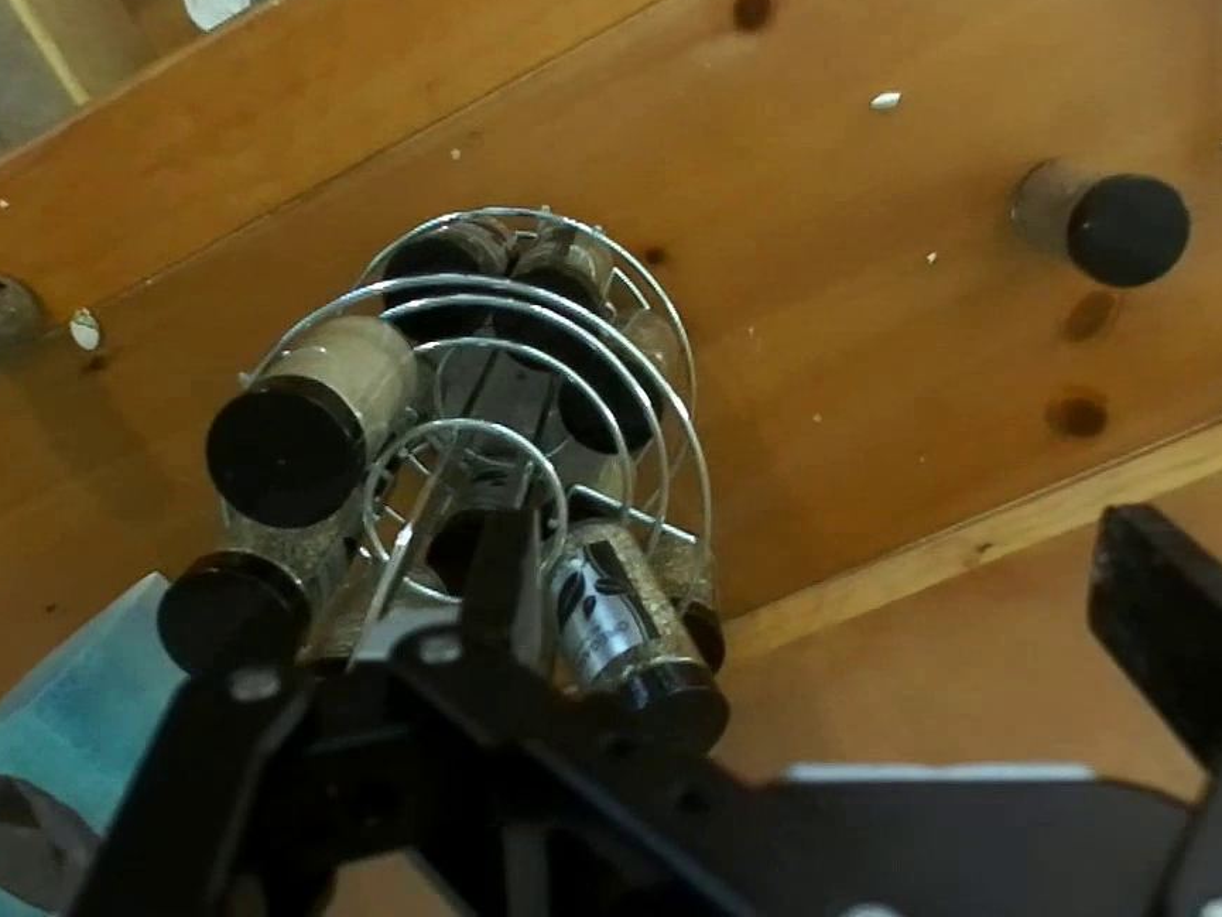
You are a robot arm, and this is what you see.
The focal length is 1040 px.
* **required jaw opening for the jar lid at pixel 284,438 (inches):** 2
